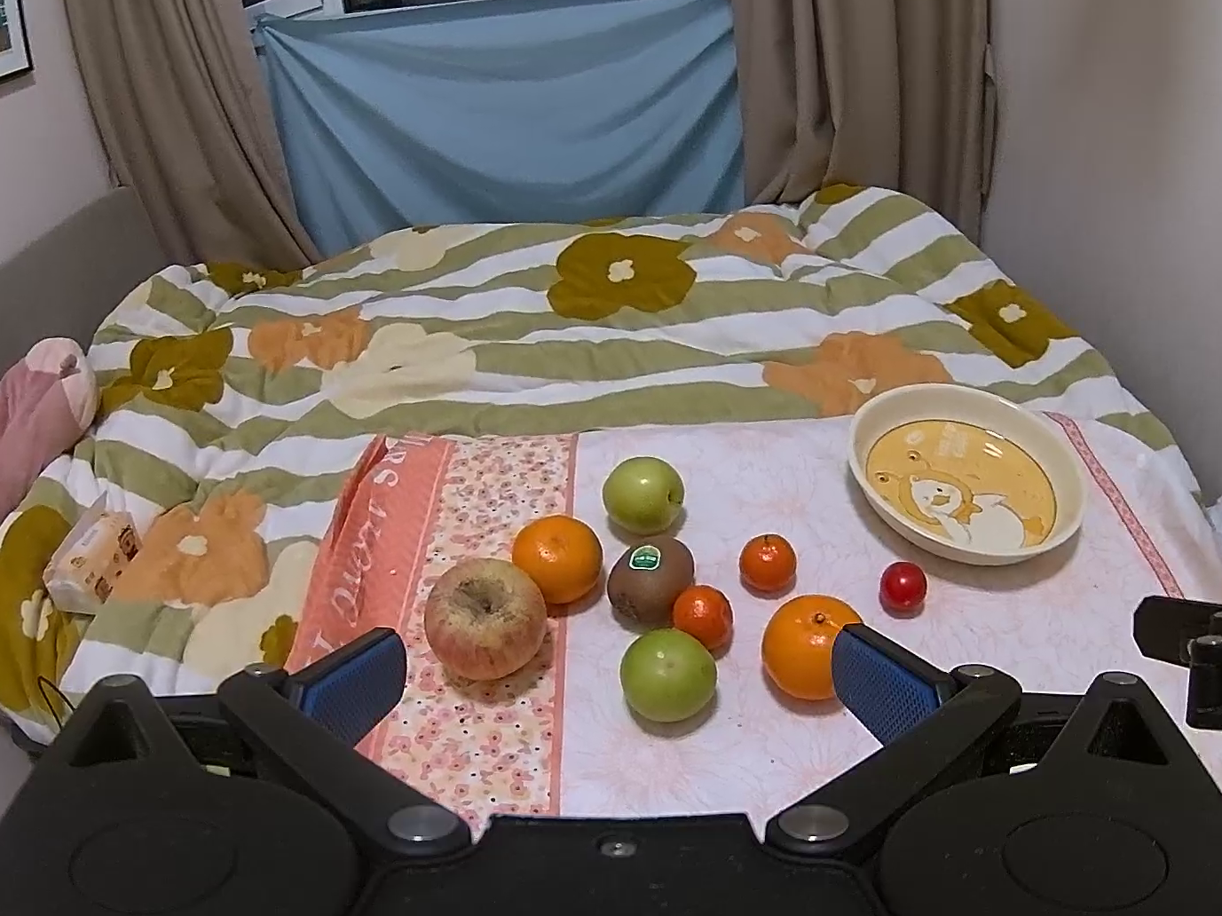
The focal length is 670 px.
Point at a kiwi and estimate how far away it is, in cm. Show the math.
Location: (650, 579)
Edge pixels: (625, 617), (677, 539)
Apparent span = sqrt((677 - 625)^2 + (617 - 539)^2) = 94 px
Real span ≈ 6.1 cm
Depth = focal length * real span / apparent span = 670 * 6.1 / 94 = 43.5 cm
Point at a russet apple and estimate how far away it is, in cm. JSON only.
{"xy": [484, 617], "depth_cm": 36.6}
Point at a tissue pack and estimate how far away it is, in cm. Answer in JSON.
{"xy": [94, 559], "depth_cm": 65.3}
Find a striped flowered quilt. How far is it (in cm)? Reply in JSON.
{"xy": [542, 328], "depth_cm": 106.7}
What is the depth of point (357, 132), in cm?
142.1
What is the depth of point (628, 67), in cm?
139.4
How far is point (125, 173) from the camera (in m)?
1.20
